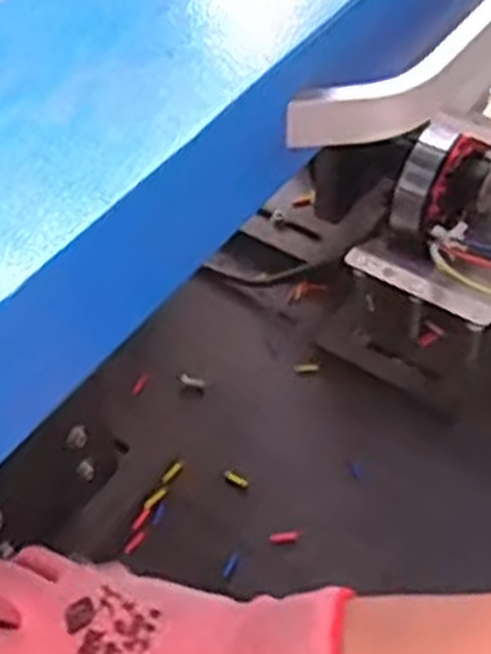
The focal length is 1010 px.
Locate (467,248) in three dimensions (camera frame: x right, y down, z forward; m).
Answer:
(0.140, -0.050, 0.647)

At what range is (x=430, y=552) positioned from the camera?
0.595 meters

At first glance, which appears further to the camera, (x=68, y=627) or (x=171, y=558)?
(x=171, y=558)

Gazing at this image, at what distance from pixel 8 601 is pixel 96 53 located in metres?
0.229

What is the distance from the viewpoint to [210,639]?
1.268 ft

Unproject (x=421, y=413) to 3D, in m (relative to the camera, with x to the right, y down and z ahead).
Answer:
(0.108, 0.052, 0.639)

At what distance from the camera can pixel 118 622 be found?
0.394m

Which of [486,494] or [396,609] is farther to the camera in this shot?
[486,494]

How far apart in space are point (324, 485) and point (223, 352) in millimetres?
122

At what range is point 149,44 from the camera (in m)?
0.293

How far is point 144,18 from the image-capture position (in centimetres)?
30.2

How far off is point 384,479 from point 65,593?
0.257 m

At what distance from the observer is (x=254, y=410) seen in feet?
2.137

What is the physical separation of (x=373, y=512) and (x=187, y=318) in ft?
0.633

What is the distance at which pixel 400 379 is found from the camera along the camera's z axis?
65.0 centimetres

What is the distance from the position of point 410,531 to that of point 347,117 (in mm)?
354

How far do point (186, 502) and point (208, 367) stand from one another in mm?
101

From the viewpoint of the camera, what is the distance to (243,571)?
0.585 m

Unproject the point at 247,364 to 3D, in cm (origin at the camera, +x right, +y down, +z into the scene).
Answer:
(0.1, 2.4, 67.9)

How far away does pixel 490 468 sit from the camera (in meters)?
0.619
